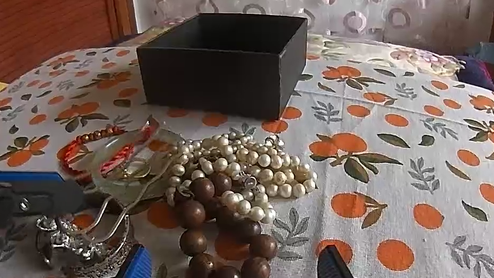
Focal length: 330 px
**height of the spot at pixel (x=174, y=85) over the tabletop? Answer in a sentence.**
It's 0.9 inches up.

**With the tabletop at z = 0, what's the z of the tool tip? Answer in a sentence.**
I'd estimate 1.0 inches.

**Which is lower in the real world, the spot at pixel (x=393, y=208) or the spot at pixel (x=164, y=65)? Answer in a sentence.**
It's the spot at pixel (x=393, y=208).

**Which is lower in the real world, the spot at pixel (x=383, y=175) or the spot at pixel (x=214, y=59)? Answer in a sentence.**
The spot at pixel (x=383, y=175) is lower.

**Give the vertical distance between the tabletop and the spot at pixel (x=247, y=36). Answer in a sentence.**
It's 1.3 inches up.

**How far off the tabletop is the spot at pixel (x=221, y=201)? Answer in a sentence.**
Its height is 0.6 inches.

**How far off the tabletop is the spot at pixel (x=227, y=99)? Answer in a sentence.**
Its height is 0.6 inches.

